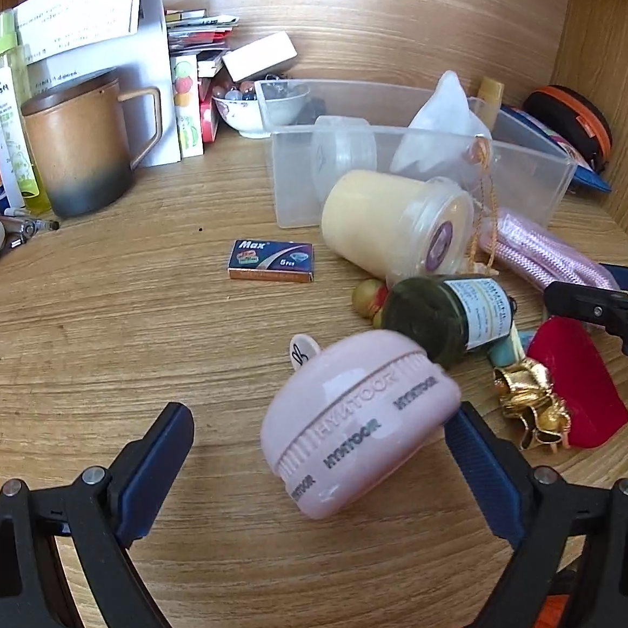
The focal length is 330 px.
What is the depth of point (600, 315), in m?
0.123
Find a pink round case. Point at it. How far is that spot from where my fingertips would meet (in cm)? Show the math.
Where the fingertips would meet: pixel (319, 402), depth ≈ 13.1 cm
Pink round case: pixel (357, 419), depth ≈ 7.8 cm
Ahead = object depth − fingertip depth = 7.8 − 13.1 = -5.3 cm
Right of the fingertips ≈ 0.9 cm
Down from the fingertips ≈ -0.9 cm
Straight-line distance = √(ahead² + right² + down²) = √((-5.3)² + 0.9² + (-0.9)²) = 5.5 cm
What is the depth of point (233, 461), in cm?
12.0
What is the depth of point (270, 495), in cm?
11.3
